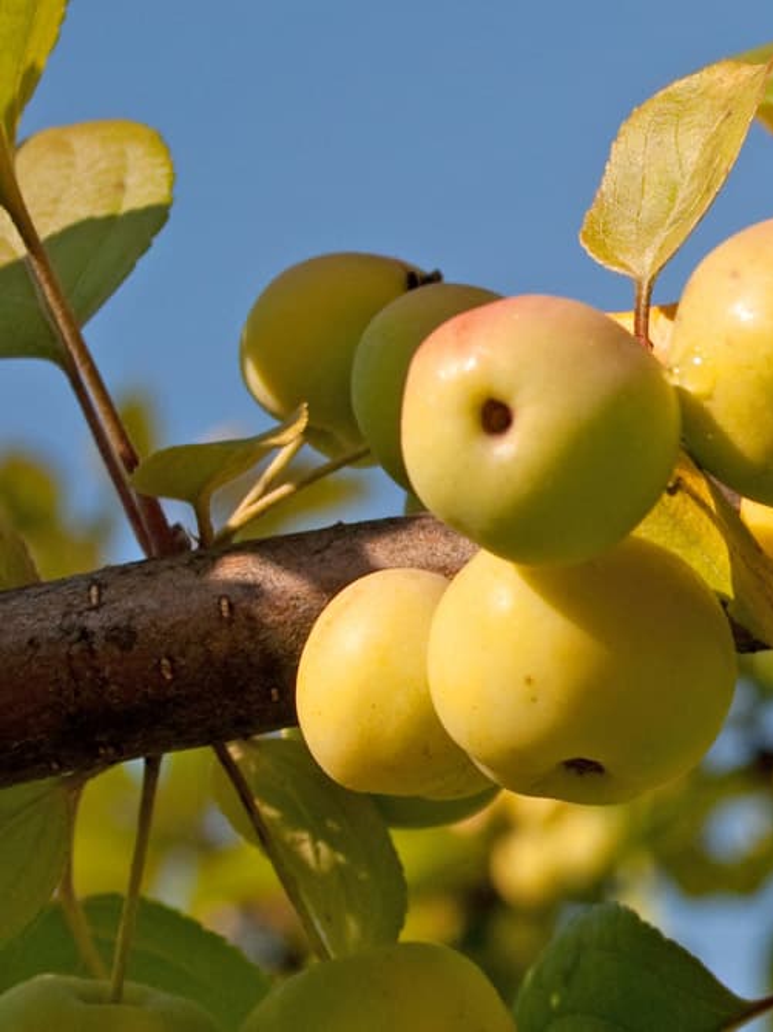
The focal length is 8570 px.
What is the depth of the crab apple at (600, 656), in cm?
77.1
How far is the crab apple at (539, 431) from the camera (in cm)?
75.2
